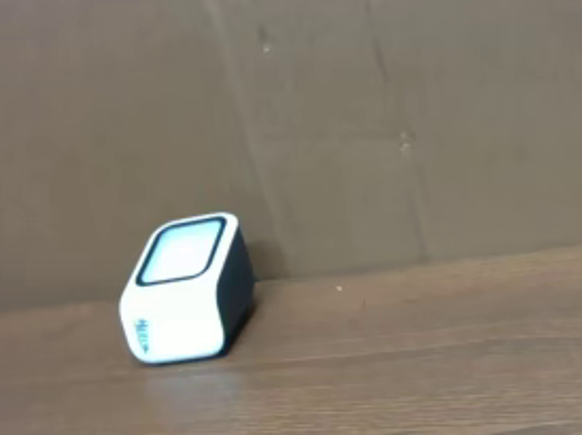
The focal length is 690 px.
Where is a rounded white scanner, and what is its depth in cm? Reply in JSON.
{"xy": [190, 287], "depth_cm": 56.5}
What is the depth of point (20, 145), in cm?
72.6
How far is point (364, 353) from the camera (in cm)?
53.1
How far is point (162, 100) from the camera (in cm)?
65.6
